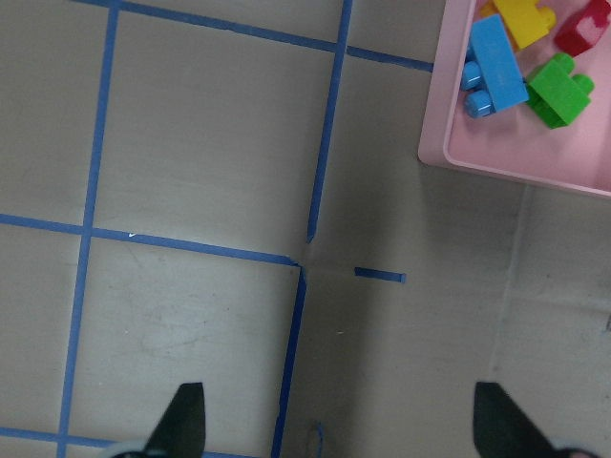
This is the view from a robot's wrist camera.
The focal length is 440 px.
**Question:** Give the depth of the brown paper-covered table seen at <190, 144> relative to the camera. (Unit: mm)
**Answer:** 479

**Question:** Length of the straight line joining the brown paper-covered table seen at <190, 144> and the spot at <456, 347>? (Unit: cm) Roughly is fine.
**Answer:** 38

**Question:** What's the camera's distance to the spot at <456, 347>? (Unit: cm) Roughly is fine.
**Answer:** 52

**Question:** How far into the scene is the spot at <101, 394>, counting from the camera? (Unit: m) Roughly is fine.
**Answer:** 0.50

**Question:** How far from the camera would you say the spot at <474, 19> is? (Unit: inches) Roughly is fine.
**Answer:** 19

